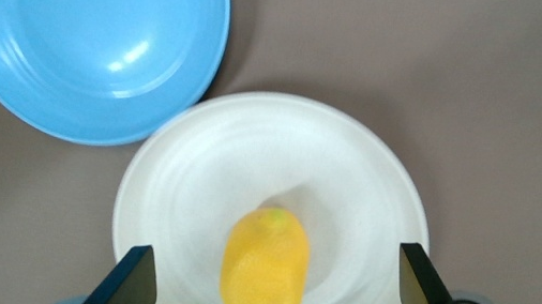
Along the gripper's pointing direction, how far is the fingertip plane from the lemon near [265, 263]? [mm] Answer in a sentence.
The gripper's remaining advance to be level with the lemon near [265, 263] is 93 mm.

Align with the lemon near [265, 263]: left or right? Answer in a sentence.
To grasp the lemon near [265, 263], the jaws have to slide left.

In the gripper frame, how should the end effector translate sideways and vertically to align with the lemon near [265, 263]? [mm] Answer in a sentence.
In the tool frame, pointing the fingers straight at the lemon near [265, 263] calls for a shift of 13 mm to the left and 55 mm down.

